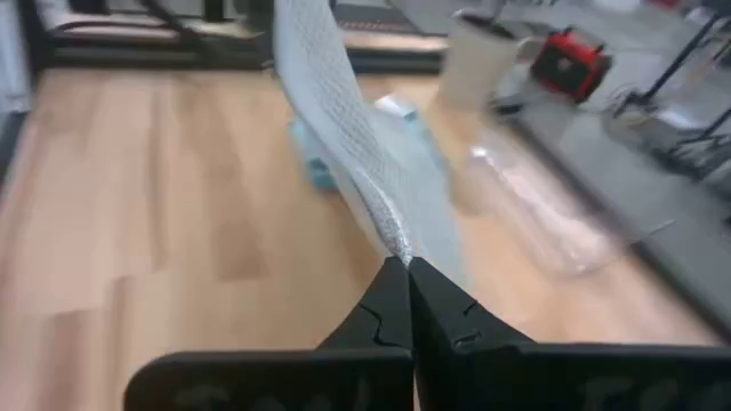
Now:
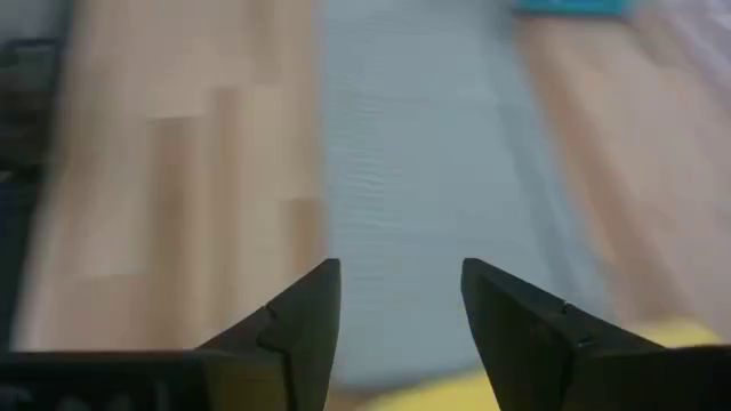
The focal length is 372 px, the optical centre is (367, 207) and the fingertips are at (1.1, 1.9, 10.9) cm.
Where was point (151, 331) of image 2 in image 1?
out of view
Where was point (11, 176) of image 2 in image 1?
out of view
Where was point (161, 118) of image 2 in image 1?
[56, 312]
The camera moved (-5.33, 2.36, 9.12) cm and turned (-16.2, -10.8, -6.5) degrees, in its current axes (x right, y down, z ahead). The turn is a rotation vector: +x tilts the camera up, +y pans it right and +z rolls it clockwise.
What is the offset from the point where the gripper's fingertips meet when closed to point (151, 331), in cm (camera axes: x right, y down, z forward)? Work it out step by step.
In image 1: out of view, so can't triangulate
Estimated depth ≈ 20.1 cm
Right of the camera ≈ -11.8 cm
Down from the camera ≈ 6.8 cm
Offset = (right, down, depth) - fingertips = (-11.8, 6.8, 20.1) - (1.1, 1.9, 10.9) = (-12.9, 4.9, 9.2) cm
Between the fingers? no
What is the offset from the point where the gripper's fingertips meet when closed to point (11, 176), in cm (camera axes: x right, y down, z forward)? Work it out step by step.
In image 1: out of view, so can't triangulate
Estimated depth ≈ 21.8 cm
Right of the camera ≈ -21.1 cm
Down from the camera ≈ -1.9 cm
Offset = (right, down, depth) - fingertips = (-21.1, -1.9, 21.8) - (1.1, 1.9, 10.9) = (-22.2, -3.8, 10.9) cm
Between the fingers? no
